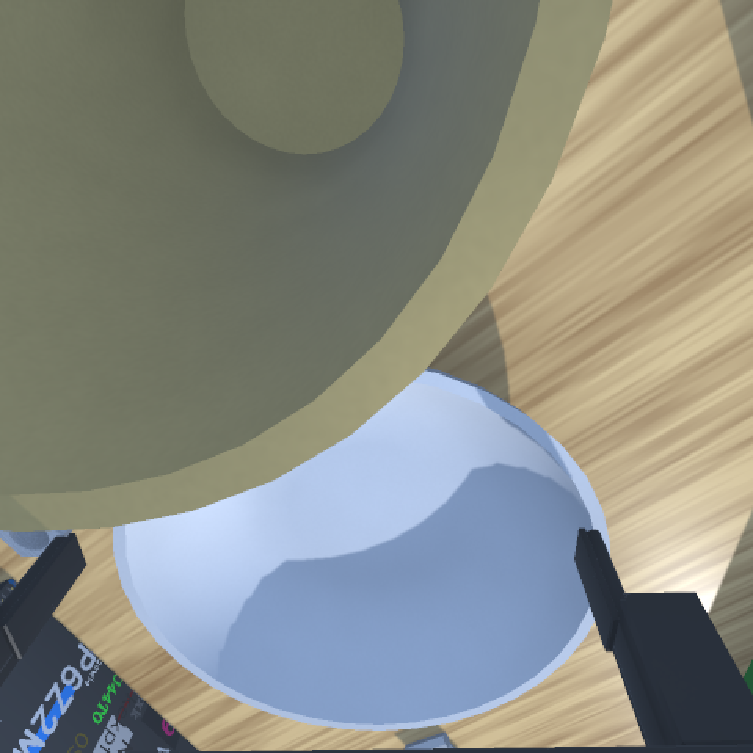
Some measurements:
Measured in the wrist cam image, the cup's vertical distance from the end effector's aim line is 7.2 centimetres up.
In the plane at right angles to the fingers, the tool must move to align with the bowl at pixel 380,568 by 0.8 centimetres right and 3.9 centimetres down.
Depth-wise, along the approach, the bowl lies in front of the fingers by 3.2 centimetres.
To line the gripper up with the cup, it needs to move 0.8 centimetres left.
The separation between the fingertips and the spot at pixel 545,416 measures 6.4 centimetres.
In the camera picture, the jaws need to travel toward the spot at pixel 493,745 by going down.
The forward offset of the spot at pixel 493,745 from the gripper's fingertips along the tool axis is 3.6 centimetres.
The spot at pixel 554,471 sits 5.4 centimetres from the gripper's fingertips.
